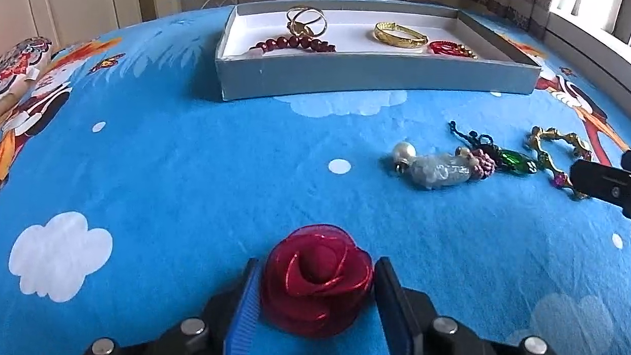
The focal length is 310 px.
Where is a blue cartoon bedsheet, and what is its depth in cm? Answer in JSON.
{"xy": [124, 194], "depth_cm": 15.8}
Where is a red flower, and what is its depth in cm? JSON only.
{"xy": [316, 281], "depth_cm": 10.7}
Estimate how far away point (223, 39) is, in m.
0.23
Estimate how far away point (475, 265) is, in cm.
13.4
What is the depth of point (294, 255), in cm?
11.1
